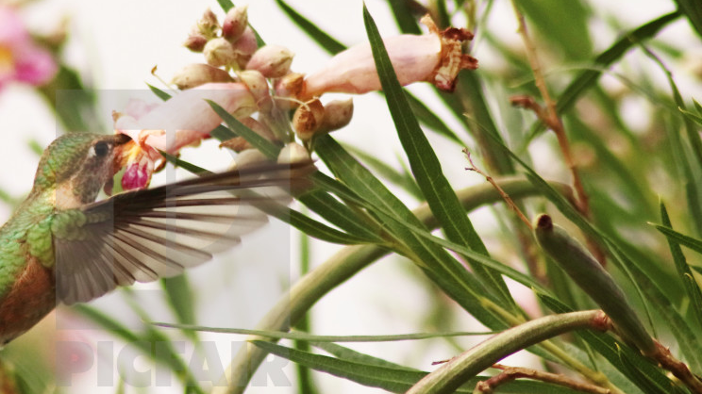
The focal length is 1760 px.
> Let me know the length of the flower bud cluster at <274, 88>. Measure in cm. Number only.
6.3
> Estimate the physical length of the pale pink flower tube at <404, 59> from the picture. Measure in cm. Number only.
3.1
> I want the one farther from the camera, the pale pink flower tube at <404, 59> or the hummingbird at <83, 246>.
hummingbird
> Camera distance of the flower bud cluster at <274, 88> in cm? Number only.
30.2
